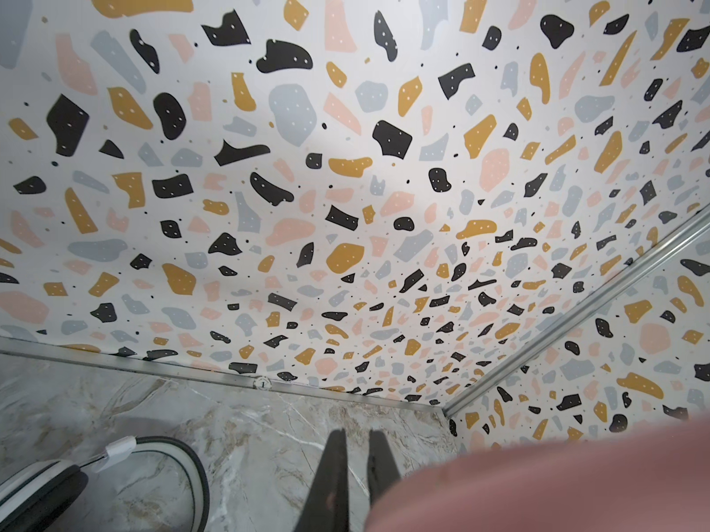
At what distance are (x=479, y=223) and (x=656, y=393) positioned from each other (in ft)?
1.76

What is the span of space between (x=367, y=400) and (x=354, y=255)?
43.9 cm

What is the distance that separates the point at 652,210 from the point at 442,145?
1.649ft

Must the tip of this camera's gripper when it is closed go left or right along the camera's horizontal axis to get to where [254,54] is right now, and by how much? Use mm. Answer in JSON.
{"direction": "left", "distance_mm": 102}

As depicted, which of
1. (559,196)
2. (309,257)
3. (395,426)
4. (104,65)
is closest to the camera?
(104,65)

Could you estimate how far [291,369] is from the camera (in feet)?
2.17

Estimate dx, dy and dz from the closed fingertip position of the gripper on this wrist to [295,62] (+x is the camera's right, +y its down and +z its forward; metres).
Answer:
(-0.064, -0.254, 0.232)

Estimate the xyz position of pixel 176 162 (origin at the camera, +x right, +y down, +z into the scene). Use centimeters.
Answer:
(-20.7, -11.2, 35.8)

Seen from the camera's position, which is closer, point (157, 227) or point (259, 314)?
point (157, 227)

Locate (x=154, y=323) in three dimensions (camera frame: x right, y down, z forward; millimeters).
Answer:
(-331, 90, 499)

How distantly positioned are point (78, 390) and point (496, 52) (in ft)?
2.35

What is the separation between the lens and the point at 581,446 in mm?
84

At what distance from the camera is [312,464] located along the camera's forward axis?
56.5cm

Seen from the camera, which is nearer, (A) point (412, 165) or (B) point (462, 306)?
(A) point (412, 165)

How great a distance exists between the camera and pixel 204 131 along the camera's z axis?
1.132 feet

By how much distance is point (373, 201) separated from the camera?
1.468 feet

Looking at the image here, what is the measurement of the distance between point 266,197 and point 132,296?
25.7cm

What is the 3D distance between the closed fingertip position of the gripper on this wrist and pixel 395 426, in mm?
748

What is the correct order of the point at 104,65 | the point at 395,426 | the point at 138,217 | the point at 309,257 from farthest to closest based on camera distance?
the point at 395,426 → the point at 309,257 → the point at 138,217 → the point at 104,65

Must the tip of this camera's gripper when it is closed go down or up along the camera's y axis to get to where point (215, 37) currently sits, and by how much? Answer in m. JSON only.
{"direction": "up", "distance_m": 0.259}

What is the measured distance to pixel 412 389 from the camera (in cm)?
83.7

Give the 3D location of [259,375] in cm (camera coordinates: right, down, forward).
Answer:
(-20.7, 22.5, 64.9)

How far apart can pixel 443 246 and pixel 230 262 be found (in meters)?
0.36

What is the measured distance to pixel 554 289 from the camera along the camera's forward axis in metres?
0.68

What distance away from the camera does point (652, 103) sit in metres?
0.45

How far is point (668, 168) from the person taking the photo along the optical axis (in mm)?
529

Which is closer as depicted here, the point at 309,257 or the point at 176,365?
the point at 309,257
